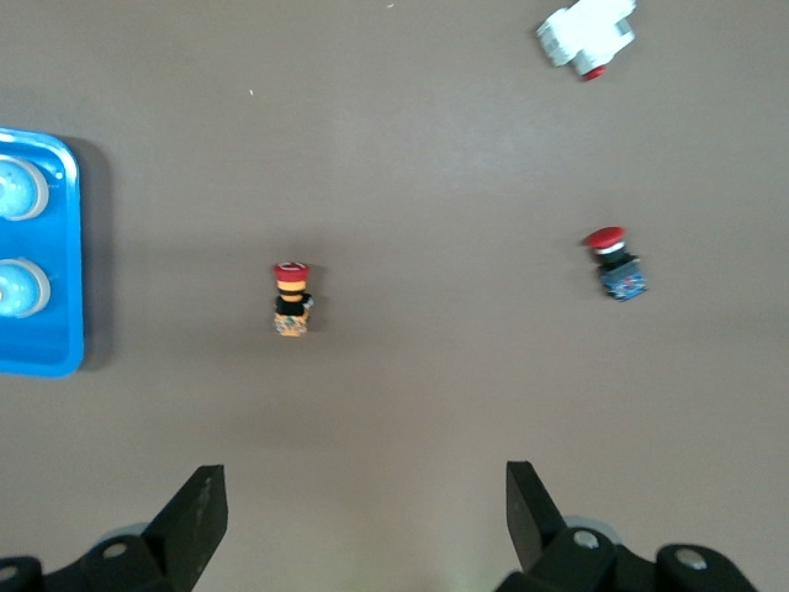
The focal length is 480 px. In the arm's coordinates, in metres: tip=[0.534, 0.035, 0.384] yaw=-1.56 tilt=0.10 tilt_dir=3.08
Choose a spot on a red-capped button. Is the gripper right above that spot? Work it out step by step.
Red-capped button: at (607, 237)
Spot straight below the gripper: (386, 277)
Offset right in the picture ≈ 0.240 m
Offset up in the picture ≈ 0.046 m
Picture right, in the arm's axes = (cos(yaw), sin(yaw)) = (cos(-1.56), sin(-1.56)) = (0.011, -1.000)
Picture up, in the arm's axes = (-sin(yaw), cos(yaw)) = (1.000, 0.011)
Move = offset right · picture right + offset up · picture up = 0.240 · (0.011, -1.000) + 0.046 · (1.000, 0.011) = (0.049, -0.239) m
New position = tip + move = (0.534, 0.035) + (0.049, -0.239) = (0.583, -0.204) m
Length of the move = √(0.049² + (-0.239)²) = 0.244 m
Lined up (within 0.02 m)? 0.244 ≥ 0.02, so no
